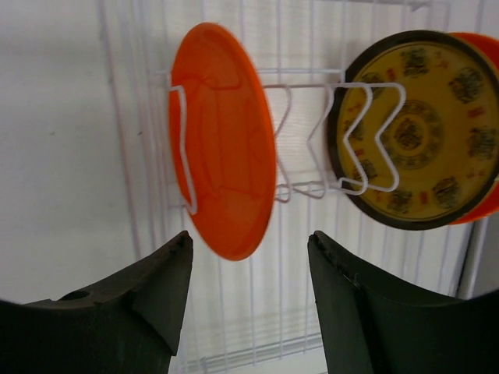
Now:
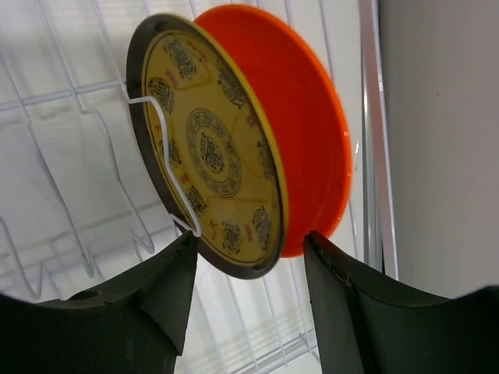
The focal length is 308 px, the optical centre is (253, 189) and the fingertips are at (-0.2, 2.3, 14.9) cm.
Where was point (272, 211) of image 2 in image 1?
[465, 180]
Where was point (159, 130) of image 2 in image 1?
[353, 111]
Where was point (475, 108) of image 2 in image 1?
out of view
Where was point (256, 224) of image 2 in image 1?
[437, 191]
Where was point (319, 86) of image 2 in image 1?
out of view
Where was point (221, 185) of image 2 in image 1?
[407, 159]
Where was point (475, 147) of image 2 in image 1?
out of view
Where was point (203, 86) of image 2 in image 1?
[426, 84]
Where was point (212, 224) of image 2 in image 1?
[377, 190]
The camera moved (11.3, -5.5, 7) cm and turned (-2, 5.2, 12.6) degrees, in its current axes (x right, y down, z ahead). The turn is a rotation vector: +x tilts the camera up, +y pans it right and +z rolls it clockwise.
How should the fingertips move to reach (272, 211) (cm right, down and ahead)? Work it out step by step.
Same point in image 1: (465, 180)
Lens distortion: small
Corrected for the turn = (465, 180) rotated by (2, -5.2, -12.6) degrees = (419, 129)
Disparity in x = 419 - 272 = 147 px
Pixels from centre = 419 - 253 = 166 px
Depth = (focal length * move right - pixels from centre * move ahead) / disparity = (308 * 11.3 - 166 * 7) / 147 = (3480.4 - 1162) / 147 = 2318.4 / 147 = 15.8 cm
Right of the camera = (x - centre x) * depth / focal length = (272 - 253) * 15.8 / 308 = 1.0 cm
Down from the camera = (y - centre y) * depth / focal length = (211 - 189) * 15.8 / 308 = 1.1 cm
Offset = (right, down, depth) - fingertips = (1.0, 1.1, 15.8) - (-0.2, 2.3, 14.9) = (1.2, -1.2, 0.9) cm
Would closing now pinch that exact spot? no
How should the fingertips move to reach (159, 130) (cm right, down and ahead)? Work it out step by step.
Same point in image 1: (353, 111)
Lens distortion: small
Corrected for the turn = (353, 111) rotated by (2, -5.2, -12.6) degrees = (304, 85)
Disparity in x = 304 - 159 = 145 px
Pixels from centre = 304 - 253 = 51 px
Depth = (focal length * move right - pixels from centre * move ahead) / disparity = (308 * 11.3 - 51 * 7) / 145 = (3480.4 - 357) / 145 = 3123.4 / 145 = 21.5 cm
Right of the camera = (x - centre x) * depth / focal length = (159 - 253) * 21.5 / 308 = -6.6 cm
Down from the camera = (y - centre y) * depth / focal length = (130 - 189) * 21.5 / 308 = -4.1 cm
Offset = (right, down, depth) - fingertips = (-6.6, -4.1, 21.5) - (-0.2, 2.3, 14.9) = (-6.4, -6.4, 6.6) cm
Would closing now pinch that exact spot? no
